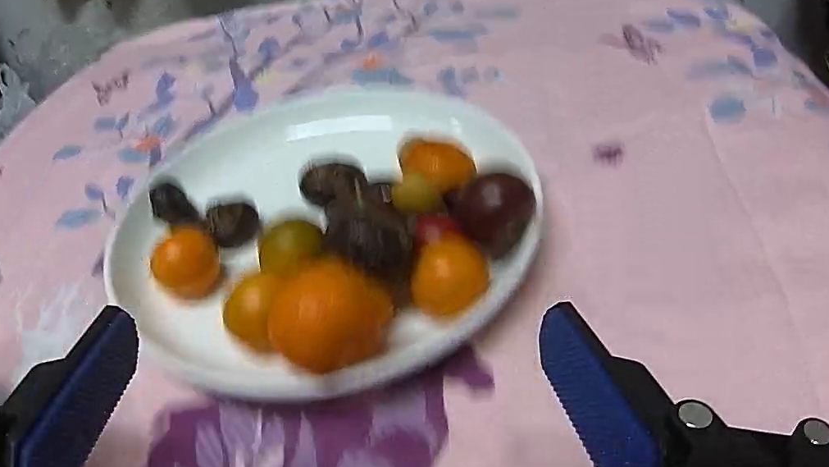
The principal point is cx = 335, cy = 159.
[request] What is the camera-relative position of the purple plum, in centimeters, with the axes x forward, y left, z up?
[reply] (22.2, -7.1, -1.9)
